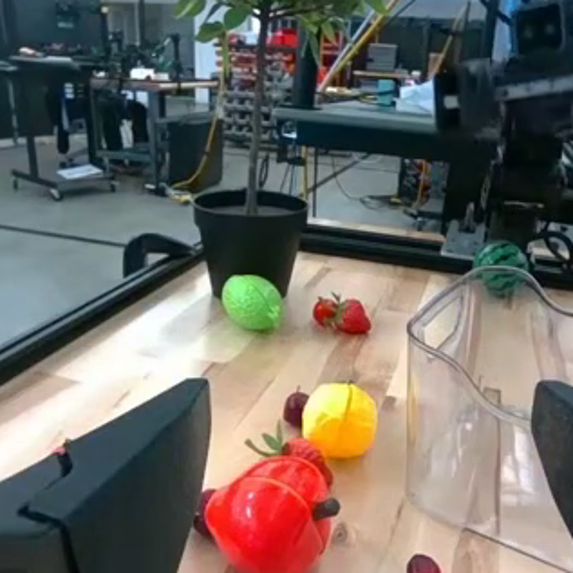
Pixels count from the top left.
### What's the actual width across the yellow fruit located at [338, 431]? Give it in m. Just the number.
0.05

### From this vantage point, how far off is the yellow fruit located at [338, 431]? Give it in m. Just the number.
0.37

